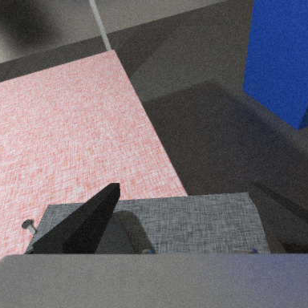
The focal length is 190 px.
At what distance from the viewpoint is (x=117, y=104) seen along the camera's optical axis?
0.691 m

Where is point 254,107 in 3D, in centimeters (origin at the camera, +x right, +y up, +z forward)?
(82.0, 38.3, 152.2)

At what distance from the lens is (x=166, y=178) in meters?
0.429

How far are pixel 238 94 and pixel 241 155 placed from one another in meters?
0.742

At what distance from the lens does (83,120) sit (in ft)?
2.181

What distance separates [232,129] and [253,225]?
1.199 m

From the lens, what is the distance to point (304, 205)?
0.927m

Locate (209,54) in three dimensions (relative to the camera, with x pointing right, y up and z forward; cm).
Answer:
(69.2, 122.9, 236.1)

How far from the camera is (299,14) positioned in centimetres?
97.9

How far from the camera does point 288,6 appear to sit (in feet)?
3.362

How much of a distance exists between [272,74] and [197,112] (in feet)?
1.970

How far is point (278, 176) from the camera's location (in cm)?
106.8

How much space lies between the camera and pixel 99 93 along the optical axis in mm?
773

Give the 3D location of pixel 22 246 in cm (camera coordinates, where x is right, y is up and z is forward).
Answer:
(-24.9, -17.7, 39.6)

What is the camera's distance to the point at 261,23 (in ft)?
4.091

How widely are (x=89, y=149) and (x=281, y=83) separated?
1.336 metres
